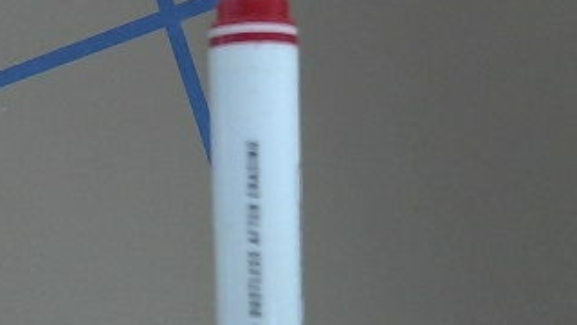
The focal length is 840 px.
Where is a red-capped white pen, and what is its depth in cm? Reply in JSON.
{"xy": [255, 315], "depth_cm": 12.9}
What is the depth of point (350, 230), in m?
0.493
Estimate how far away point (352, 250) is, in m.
0.494
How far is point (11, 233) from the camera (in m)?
0.548
